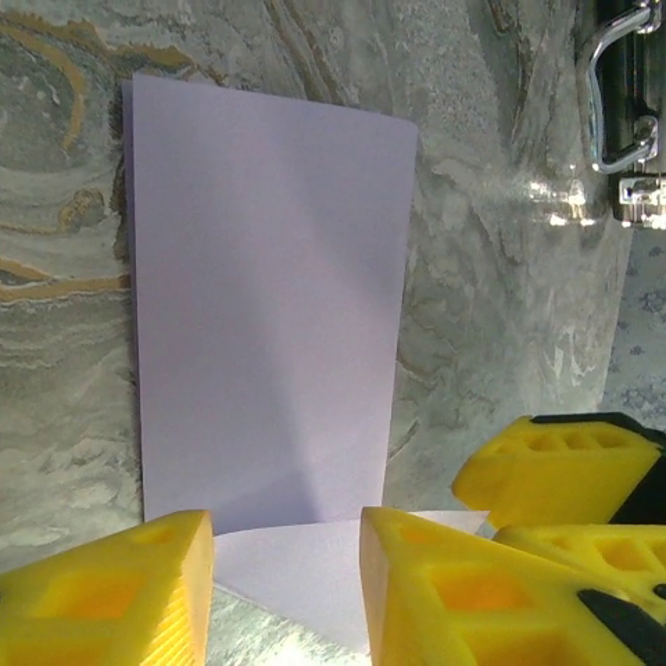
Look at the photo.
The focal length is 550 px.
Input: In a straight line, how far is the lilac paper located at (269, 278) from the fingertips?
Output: Close to 67 mm.
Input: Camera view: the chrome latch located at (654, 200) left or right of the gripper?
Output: Right.
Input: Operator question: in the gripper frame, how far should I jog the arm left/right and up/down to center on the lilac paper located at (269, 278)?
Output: Move 4 mm left and 25 mm up.
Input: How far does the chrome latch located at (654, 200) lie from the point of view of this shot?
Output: Looks like 395 mm.
